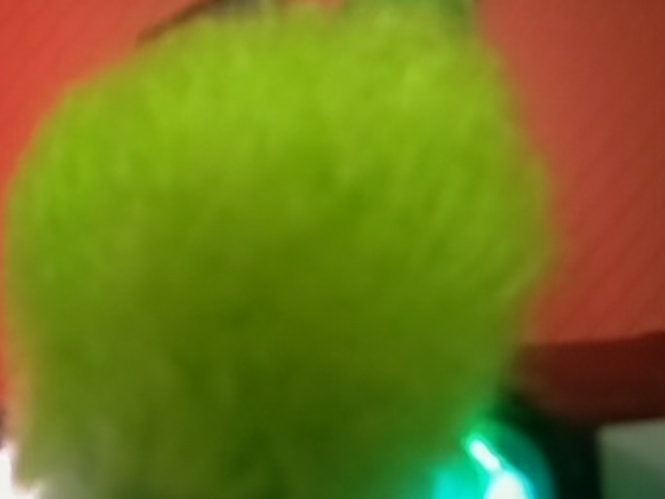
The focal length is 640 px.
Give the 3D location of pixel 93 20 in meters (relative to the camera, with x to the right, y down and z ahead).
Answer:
(-0.080, -0.079, 0.206)

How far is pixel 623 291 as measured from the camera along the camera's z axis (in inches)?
8.48

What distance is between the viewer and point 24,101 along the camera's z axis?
205 millimetres

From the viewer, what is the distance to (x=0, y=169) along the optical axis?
20.4 centimetres

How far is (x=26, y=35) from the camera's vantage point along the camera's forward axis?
20.4 cm

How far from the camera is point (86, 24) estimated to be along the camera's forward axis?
0.205 metres

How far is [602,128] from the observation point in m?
0.214

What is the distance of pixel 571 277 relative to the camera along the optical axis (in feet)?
0.703

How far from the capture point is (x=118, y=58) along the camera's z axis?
0.206 metres

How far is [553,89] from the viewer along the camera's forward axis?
0.213 metres
